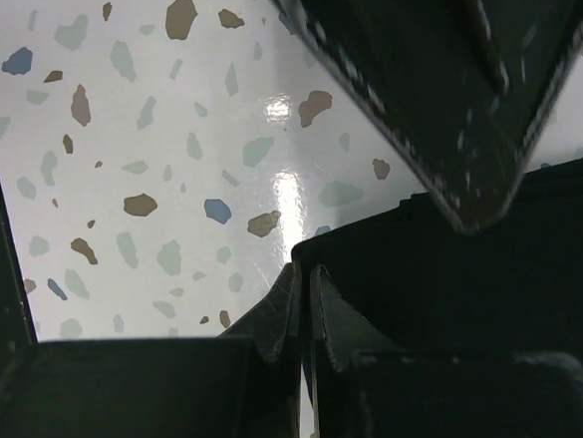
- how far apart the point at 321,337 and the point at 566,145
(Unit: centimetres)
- I'd say 15.0 cm.
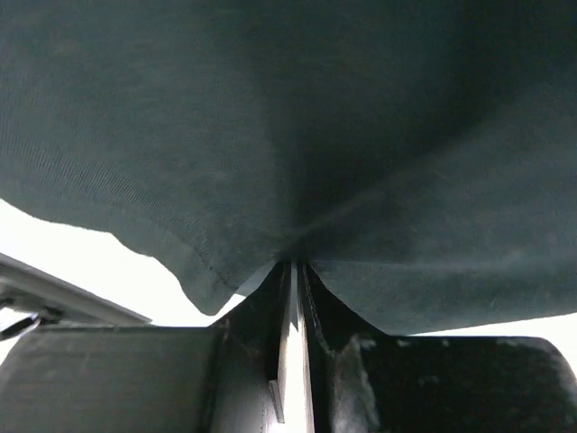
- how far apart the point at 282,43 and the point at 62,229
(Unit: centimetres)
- I'd say 13.9 cm.
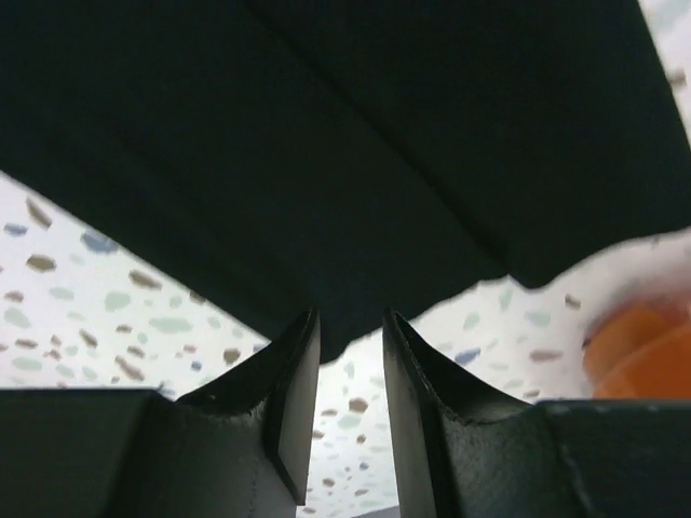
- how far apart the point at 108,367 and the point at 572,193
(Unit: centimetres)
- I'd say 32.4 cm.
